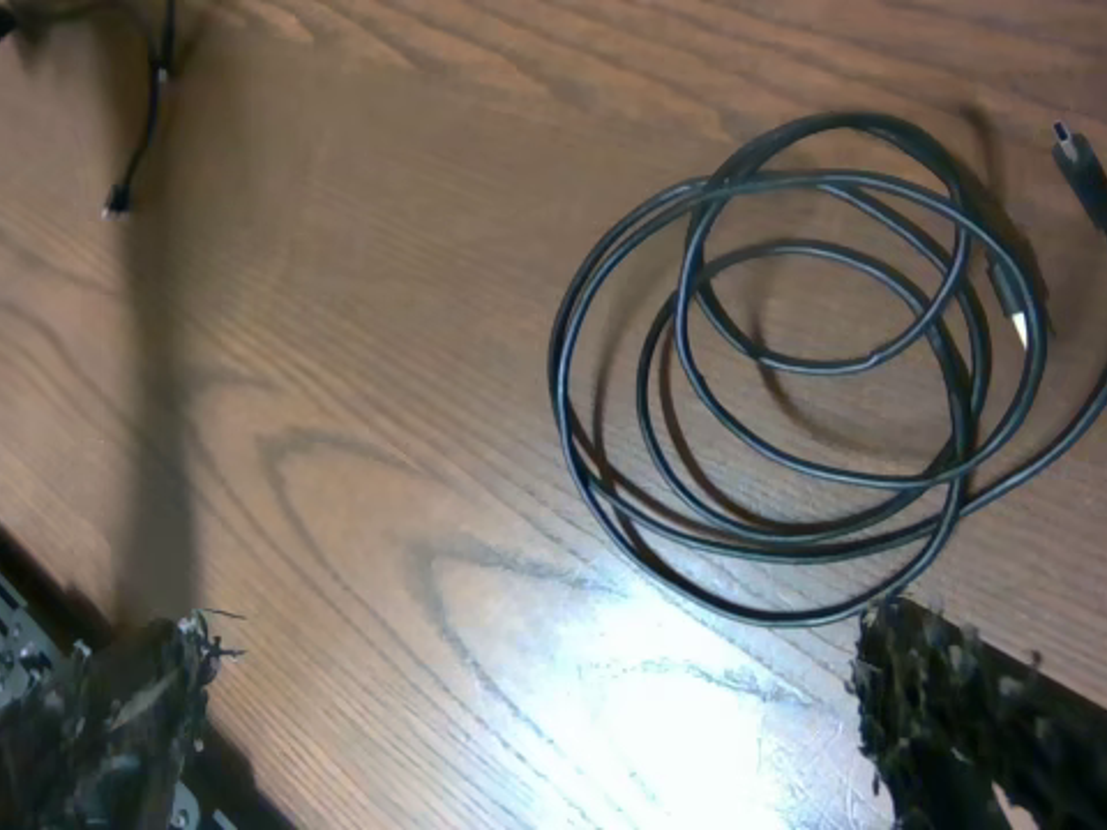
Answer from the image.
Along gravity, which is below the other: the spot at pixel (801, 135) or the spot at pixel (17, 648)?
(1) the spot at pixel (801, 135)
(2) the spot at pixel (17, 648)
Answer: 1
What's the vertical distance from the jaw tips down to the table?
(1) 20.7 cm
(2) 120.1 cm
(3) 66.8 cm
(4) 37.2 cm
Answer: 1
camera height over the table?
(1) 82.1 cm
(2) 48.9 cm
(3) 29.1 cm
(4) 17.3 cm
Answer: 3
